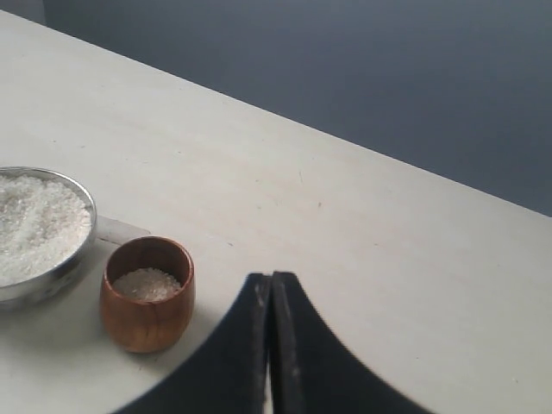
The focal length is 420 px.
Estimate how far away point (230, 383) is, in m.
0.07
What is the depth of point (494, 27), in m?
0.78
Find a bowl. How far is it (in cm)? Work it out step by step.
Pixel: (142, 327)
Edges: (147, 236), (147, 352)
Apparent span = 352 - 236 = 116 px
Physical span ≈ 9.0 cm
Depth = focal length × physical span / apparent span = 420 × 9.0 / 116 = 32.6 cm
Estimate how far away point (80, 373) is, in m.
0.33
